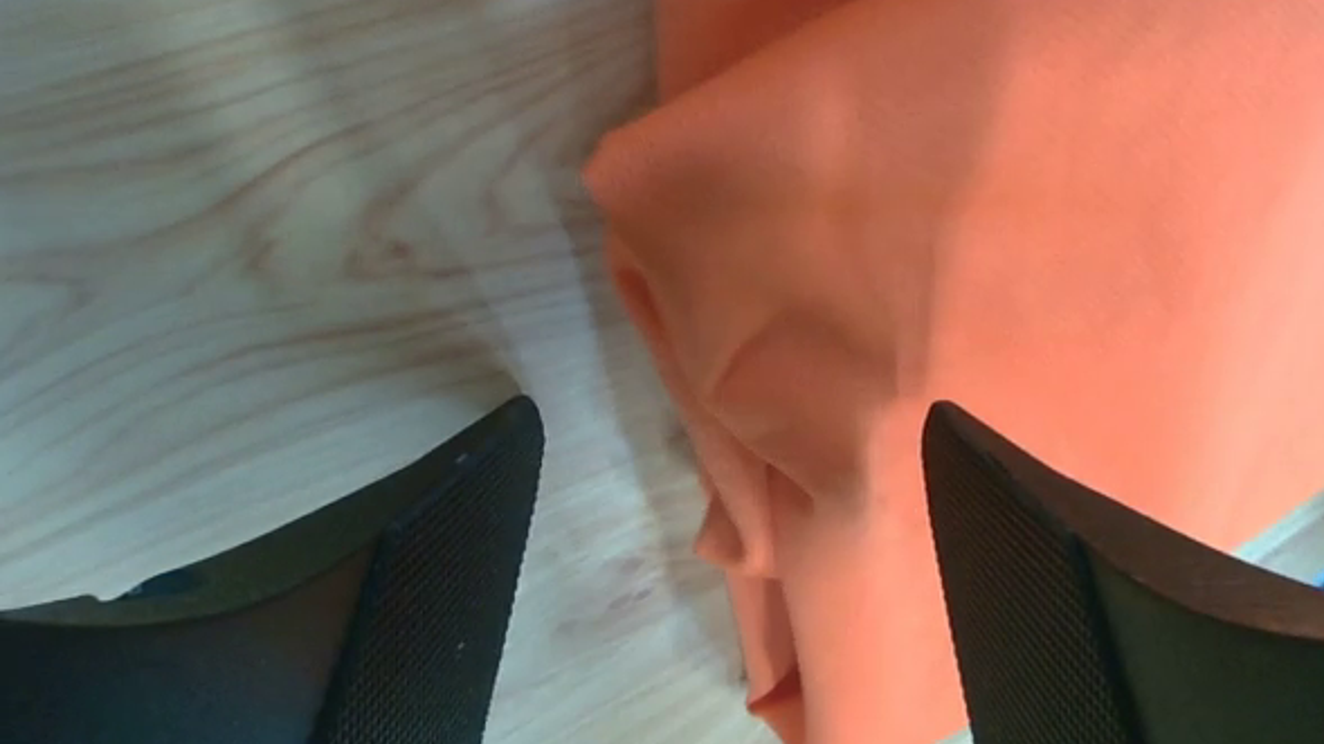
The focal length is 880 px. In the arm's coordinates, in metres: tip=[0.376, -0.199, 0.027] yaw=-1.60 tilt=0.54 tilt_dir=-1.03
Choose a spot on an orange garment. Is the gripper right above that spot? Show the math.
Orange garment: at (1041, 131)
Going straight down, the gripper lands at: (727, 416)
Error right in the picture ≈ 0.045 m
Error up in the picture ≈ 0.048 m
Picture right, in the arm's axes = (cos(yaw), sin(yaw)) = (cos(-1.60), sin(-1.60)) = (-0.029, -1.000)
Picture up, in the arm's axes = (-sin(yaw), cos(yaw)) = (1.000, -0.029)
Move = error right * picture right + error up * picture up = 0.045 * (-0.029, -1.000) + 0.048 * (1.000, -0.029) = (0.047, -0.046) m
Goal = tip + move = (0.376, -0.199) + (0.047, -0.046) = (0.423, -0.245) m
Length of the move = sqrt(0.047^2 + (-0.046)^2) = 0.066 m
Lined up (within 0.02 m)? 0.066 >= 0.02, so no
